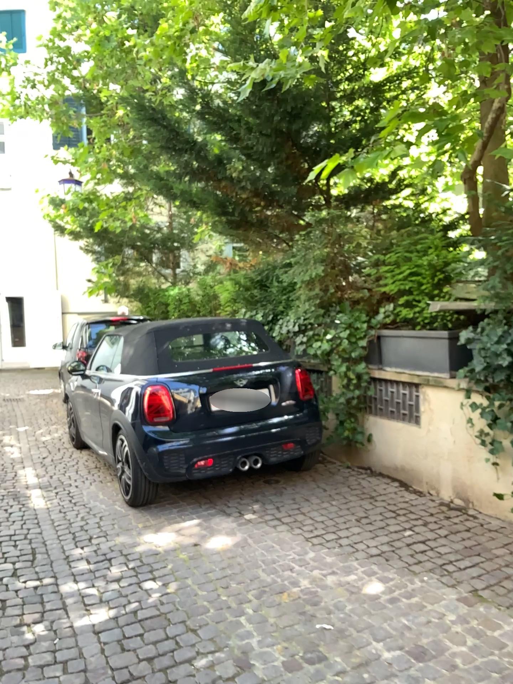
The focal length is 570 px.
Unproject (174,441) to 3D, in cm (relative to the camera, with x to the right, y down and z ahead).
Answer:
(-61, 73, 418)

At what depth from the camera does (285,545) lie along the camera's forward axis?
11.6ft

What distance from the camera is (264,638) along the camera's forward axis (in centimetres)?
254

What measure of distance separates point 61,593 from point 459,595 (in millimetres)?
2060

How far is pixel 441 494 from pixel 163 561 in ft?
7.01

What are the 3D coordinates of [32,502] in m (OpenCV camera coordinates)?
(-1.81, 1.30, 4.61)

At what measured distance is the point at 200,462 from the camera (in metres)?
4.30

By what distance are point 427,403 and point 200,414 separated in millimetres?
1728

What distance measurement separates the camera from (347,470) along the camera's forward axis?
4996 millimetres

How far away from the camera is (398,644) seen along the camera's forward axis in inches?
96.3

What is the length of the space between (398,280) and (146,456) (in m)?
2.41

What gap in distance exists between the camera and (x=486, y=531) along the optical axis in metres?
3.61

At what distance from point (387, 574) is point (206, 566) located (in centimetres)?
102

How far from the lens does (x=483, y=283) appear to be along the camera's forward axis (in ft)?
11.5

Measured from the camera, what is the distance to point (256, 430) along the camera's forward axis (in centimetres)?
457

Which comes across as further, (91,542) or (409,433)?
(409,433)

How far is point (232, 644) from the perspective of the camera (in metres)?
2.51

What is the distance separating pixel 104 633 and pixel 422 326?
3.10 m

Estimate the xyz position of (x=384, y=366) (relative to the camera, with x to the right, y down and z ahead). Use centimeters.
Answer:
(106, 22, 478)
